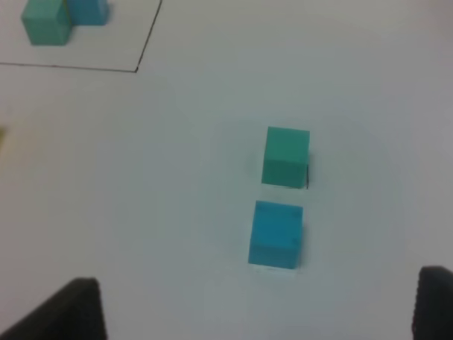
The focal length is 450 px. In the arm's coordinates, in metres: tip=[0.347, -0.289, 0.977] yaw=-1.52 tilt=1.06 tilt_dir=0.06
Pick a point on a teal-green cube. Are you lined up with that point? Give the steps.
Teal-green cube: at (287, 156)
Spot straight below the gripper: below the image
Gap right in the image ≈ 0.037 m
Gap up in the image ≈ 0.216 m
Image right, in the arm's axes = (cos(yaw), sin(yaw)) = (cos(-1.52), sin(-1.52)) = (0.051, -0.999)
Image up, in the arm's axes = (-sin(yaw), cos(yaw)) = (0.999, 0.051)
Move = gap right × image right + gap up × image up = 0.037 × (0.051, -0.999) + 0.216 × (0.999, 0.051) = (0.218, -0.026) m
Target = tip + move = (0.347, -0.289) + (0.218, -0.026) = (0.565, -0.315) m
Distance to move = √(0.218² + (-0.026)²) = 0.220 m
Lined up (within 0.02 m)? 0.220 ≥ 0.02, so no
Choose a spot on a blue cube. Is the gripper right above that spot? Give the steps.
Blue cube: at (276, 233)
Spot straight below the gripper: below the image
Gap right in the image ≈ 0.023 m
Gap up in the image ≈ 0.142 m
Image right, in the arm's axes = (cos(yaw), sin(yaw)) = (cos(-1.52), sin(-1.52)) = (0.051, -0.999)
Image up, in the arm's axes = (-sin(yaw), cos(yaw)) = (0.999, 0.051)
Move = gap right × image right + gap up × image up = 0.023 × (0.051, -0.999) + 0.142 × (0.999, 0.051) = (0.143, -0.016) m
Target = tip + move = (0.347, -0.289) + (0.143, -0.016) = (0.490, -0.305) m
Distance to move = √(0.143² + (-0.016)²) = 0.144 m
Lined up (within 0.02 m)? 0.144 ≥ 0.02, so no
